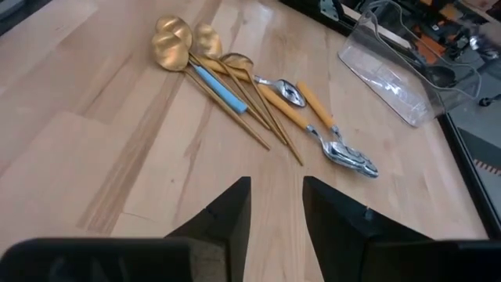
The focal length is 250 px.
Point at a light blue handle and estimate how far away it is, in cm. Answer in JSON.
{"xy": [237, 105], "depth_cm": 33.1}
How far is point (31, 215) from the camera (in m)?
0.192
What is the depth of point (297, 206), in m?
0.294
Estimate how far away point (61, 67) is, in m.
0.270
